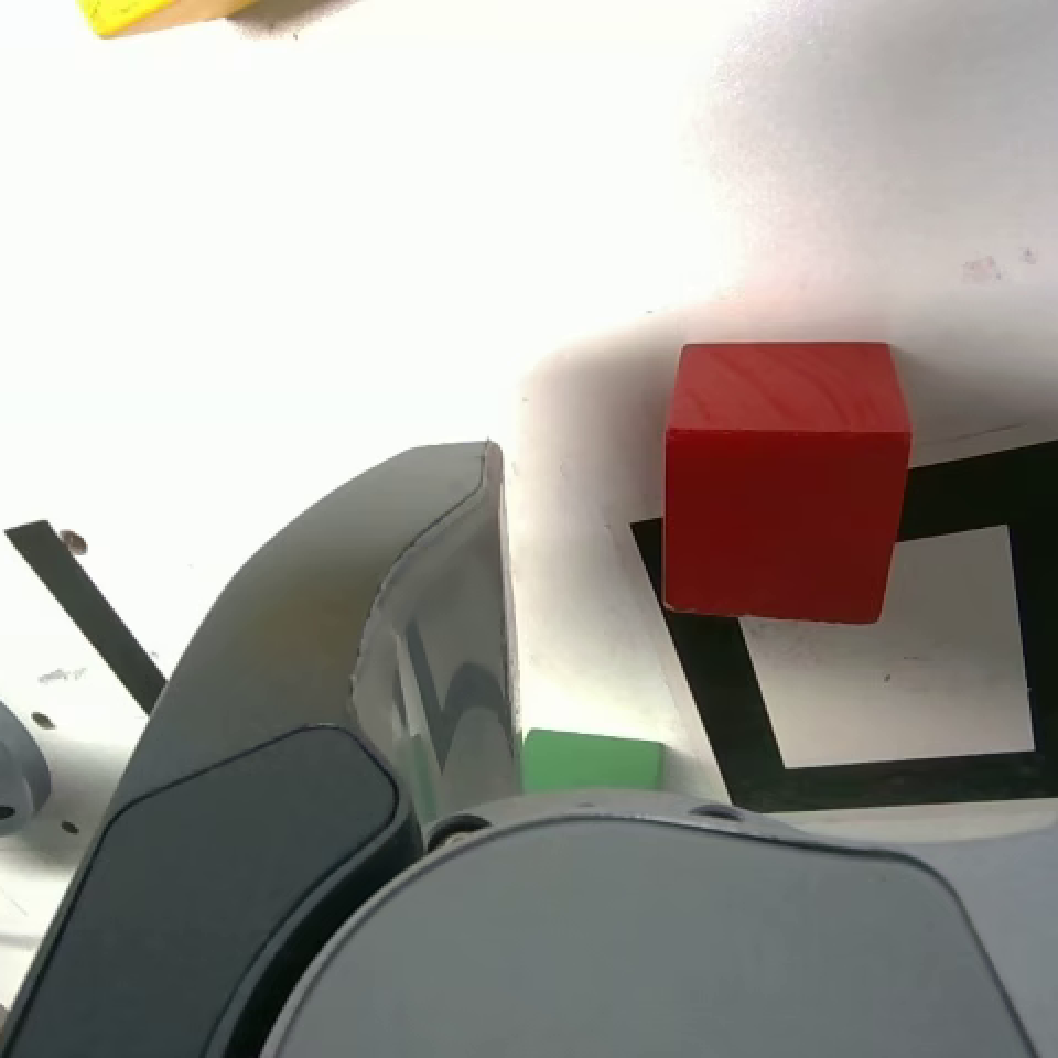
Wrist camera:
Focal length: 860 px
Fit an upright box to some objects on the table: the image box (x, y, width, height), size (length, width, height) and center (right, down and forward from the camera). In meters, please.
- red wooden cube: [663, 344, 247, 280], [0.041, 0.040, 0.039], [0.049, -0.012, 0.171] m

